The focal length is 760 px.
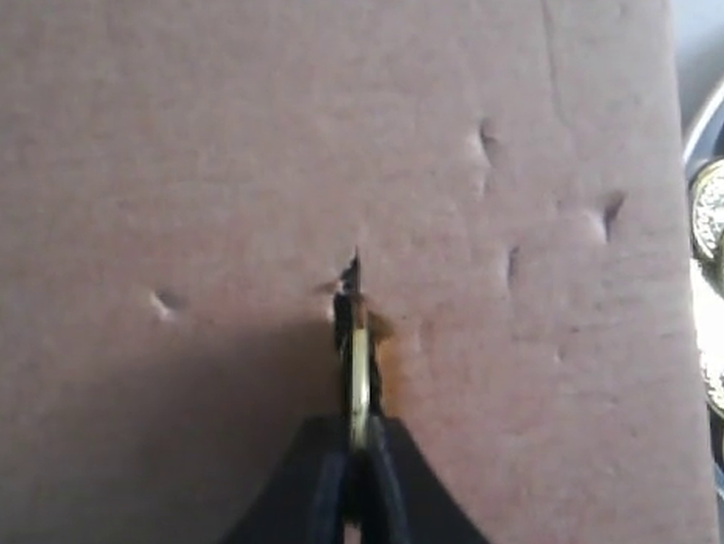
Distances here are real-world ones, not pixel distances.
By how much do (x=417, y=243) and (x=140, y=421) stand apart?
0.05 m

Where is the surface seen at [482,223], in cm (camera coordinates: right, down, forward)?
(2.1, -0.8, 13.3)

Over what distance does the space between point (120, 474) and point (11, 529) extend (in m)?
0.02

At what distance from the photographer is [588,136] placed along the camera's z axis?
13.6cm

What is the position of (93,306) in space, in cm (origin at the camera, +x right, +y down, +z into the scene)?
(-4.2, 0.6, 12.1)

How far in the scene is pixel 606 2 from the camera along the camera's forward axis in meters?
0.14

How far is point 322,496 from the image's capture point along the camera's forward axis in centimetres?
9.0

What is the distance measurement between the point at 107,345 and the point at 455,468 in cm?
6.2

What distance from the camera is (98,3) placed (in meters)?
0.12

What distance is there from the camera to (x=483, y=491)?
0.14 metres

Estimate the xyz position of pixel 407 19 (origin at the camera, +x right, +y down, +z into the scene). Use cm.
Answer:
(0.8, -4.2, 12.8)

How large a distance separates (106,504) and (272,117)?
0.222 ft

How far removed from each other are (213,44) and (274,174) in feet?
0.07

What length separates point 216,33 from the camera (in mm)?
122

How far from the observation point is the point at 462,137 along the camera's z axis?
0.13 metres

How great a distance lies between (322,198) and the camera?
0.13 metres

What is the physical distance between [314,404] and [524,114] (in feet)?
0.20

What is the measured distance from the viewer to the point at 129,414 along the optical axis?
12.3cm
